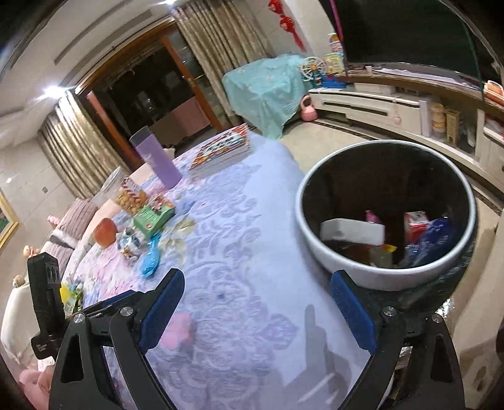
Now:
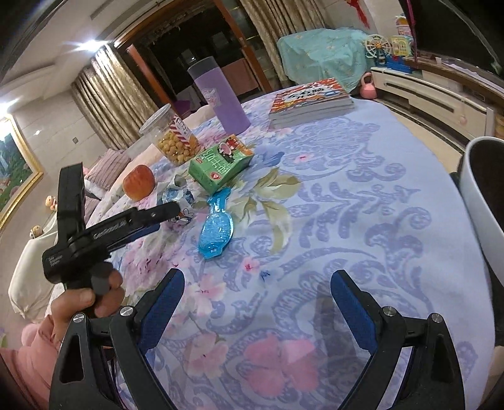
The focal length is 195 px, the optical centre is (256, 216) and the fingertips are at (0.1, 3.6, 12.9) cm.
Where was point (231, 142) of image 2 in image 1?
[159, 200]
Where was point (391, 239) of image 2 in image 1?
[238, 251]
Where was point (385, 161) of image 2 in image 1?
[247, 198]
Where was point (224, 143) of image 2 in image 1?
[154, 201]
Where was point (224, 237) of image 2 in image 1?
[153, 264]
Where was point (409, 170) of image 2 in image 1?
[260, 201]
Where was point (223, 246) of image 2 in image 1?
[154, 269]
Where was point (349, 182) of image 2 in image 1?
[221, 218]
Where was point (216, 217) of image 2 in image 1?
[150, 253]
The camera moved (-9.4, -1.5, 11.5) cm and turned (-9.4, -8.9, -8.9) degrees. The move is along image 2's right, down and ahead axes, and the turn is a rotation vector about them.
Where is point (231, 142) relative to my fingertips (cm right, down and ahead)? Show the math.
Same point in image 1: (159, 200)
Lens distortion: too large to triangulate
Estimated depth ≈ 26.7 cm
Right of the camera ≈ -3.6 cm
Down from the camera ≈ -10.7 cm
Offset = (right, down, depth) − fingertips = (-3.6, -10.7, 26.7) − (0.1, 3.6, 12.9) = (-3.7, -14.3, 13.8) cm
Between the fingers? no
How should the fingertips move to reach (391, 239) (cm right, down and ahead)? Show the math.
Same point in image 1: (238, 251)
Lens distortion: too large to triangulate
Estimated depth ≈ 12.1 cm
Right of the camera ≈ 10.2 cm
Down from the camera ≈ 1.7 cm
Offset = (right, down, depth) − fingertips = (10.2, 1.7, 12.1) − (0.1, 3.6, 12.9) = (10.1, -1.9, -0.8) cm
Between the fingers? no
